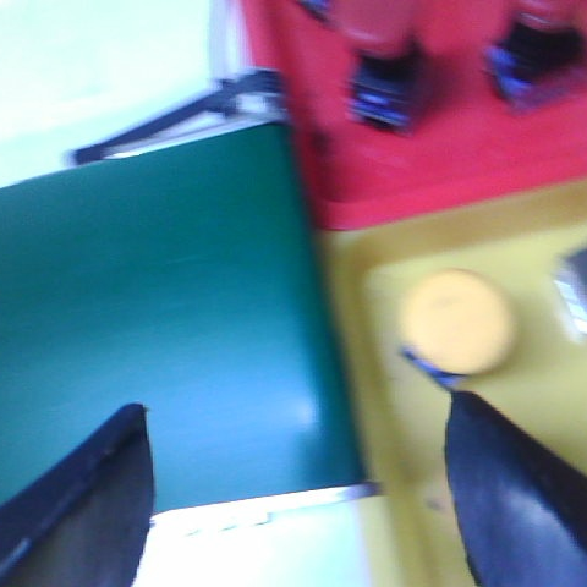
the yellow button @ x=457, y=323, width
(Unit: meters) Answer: 0.041
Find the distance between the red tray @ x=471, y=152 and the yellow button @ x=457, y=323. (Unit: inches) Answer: 5.1
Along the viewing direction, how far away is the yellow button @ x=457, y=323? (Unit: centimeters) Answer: 21.8
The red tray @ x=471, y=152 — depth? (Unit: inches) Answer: 12.3
